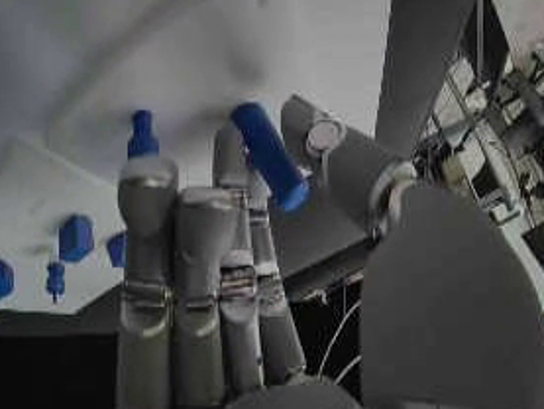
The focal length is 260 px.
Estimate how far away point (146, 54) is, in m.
0.08
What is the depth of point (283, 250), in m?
0.40
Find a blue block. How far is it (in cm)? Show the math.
Position in the image: (75, 238)
Opposite edges: (76, 215), (76, 260)
Apparent size = 260 - 215 = 45 px
Real size ≈ 2.1 cm
Distance = focal length * real size / apparent size = 260 * 2.1 / 45 = 12.1 cm
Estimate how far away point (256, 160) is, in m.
0.11
